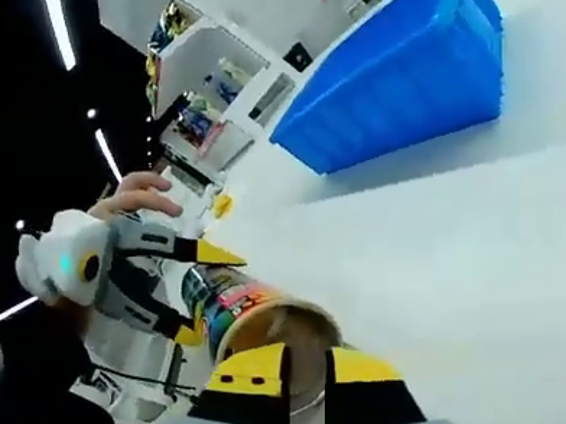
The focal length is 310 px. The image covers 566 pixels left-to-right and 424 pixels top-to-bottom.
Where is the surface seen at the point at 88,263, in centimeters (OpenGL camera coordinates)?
(-15.8, -4.2, -20.8)

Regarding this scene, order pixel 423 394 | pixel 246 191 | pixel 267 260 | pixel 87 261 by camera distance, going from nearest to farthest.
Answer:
pixel 423 394
pixel 87 261
pixel 267 260
pixel 246 191

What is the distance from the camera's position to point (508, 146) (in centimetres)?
13.3

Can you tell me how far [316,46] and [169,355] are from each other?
2.87m

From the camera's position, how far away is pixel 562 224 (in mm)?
86

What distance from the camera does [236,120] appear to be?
45.18 inches

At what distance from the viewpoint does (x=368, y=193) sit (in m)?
0.24

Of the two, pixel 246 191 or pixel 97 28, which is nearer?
pixel 246 191

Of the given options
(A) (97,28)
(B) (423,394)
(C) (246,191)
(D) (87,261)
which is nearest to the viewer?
(B) (423,394)

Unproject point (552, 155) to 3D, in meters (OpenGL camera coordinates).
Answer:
(0.131, 0.027, -0.104)

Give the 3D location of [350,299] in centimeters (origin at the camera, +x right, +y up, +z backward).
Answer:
(4.2, -5.6, -18.4)

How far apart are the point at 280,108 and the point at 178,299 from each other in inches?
31.95

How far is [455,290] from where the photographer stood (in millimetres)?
122

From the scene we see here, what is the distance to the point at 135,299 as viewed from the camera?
0.26 m

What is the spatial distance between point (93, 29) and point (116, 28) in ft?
5.25

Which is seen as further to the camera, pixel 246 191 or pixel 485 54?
pixel 246 191

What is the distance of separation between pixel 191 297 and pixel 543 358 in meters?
0.24

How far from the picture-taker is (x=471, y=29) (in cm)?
13.2

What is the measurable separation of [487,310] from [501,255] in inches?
1.03

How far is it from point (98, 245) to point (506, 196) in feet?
0.94

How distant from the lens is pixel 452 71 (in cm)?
14.0

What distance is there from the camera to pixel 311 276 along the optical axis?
0.789 feet

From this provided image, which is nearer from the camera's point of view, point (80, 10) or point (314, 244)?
point (314, 244)
